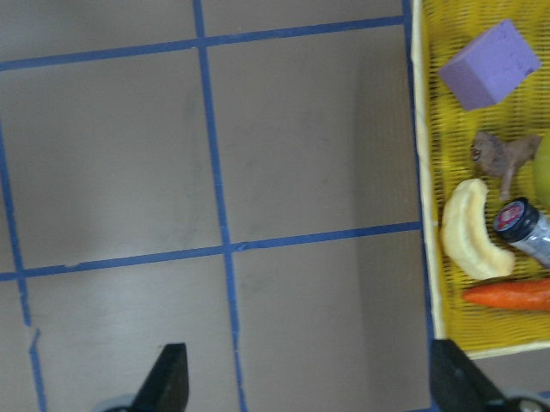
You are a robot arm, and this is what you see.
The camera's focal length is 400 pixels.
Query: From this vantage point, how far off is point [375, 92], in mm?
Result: 463 mm.
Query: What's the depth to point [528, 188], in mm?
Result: 469 mm.
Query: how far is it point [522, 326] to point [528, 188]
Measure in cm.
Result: 16.0 cm.
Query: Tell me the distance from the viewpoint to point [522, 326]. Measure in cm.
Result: 45.2 cm.
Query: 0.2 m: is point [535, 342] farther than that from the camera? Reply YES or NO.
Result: YES.
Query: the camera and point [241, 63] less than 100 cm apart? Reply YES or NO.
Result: YES.
